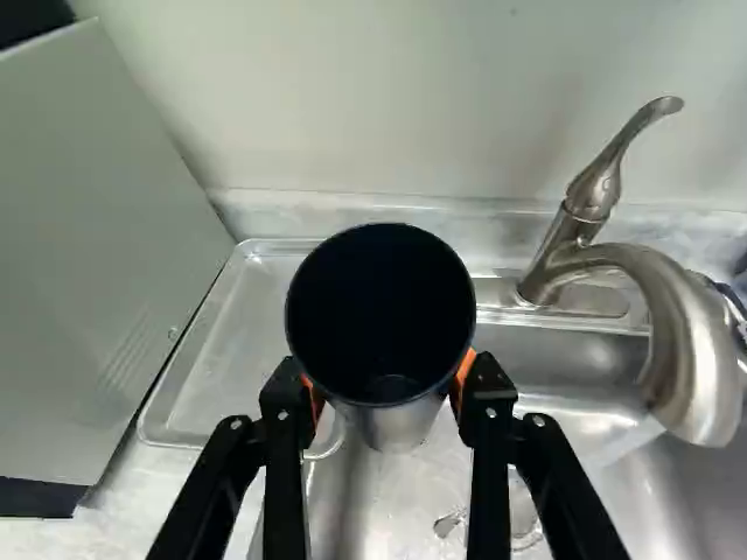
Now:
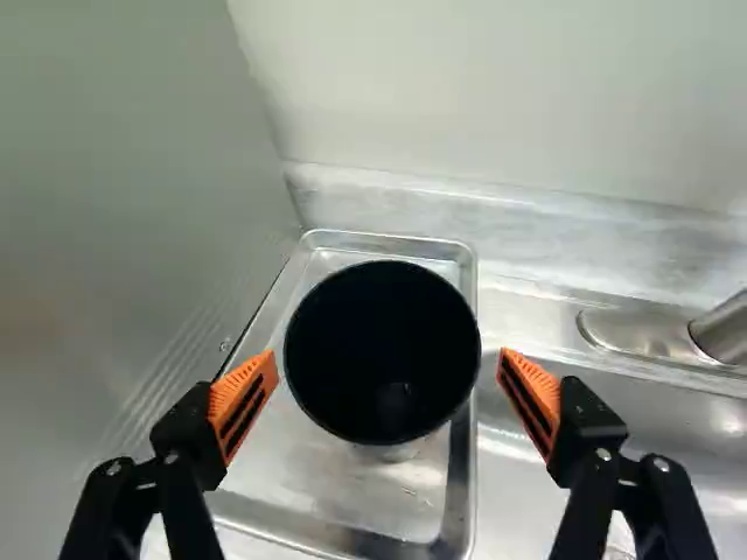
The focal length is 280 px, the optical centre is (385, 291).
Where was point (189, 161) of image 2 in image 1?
[129, 203]
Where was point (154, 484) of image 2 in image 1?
on the gripper
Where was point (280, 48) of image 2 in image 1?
[194, 108]
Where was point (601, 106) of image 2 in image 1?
[424, 137]
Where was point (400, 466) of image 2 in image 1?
hidden
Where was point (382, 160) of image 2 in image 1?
[289, 182]
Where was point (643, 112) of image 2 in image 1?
[453, 138]
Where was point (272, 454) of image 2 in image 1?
[216, 405]
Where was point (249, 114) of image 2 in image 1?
[173, 162]
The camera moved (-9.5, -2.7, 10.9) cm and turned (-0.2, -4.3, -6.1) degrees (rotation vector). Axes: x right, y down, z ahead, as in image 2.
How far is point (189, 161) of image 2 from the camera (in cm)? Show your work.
Same point in image 1: (129, 203)
Lens distortion: small
With the camera's turn undone = (129, 203) rotated by (0.2, 4.3, 6.1) degrees = (175, 183)
Shift in y = 183 - 161 = 22 px
Pixels from centre = 183 - 291 = -108 px
Depth = (focal length · move down - pixels from centre · move ahead) / shift = (280 · (-2.7) - (-108) · 10.9) / 22 = (-756 - (-1177.2)) / 22 = 421.2 / 22 = 19.1 cm
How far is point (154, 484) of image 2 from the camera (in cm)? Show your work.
Same point in image 1: it moves with the camera, so can't triangulate
Depth by eye ≈ 9.8 cm
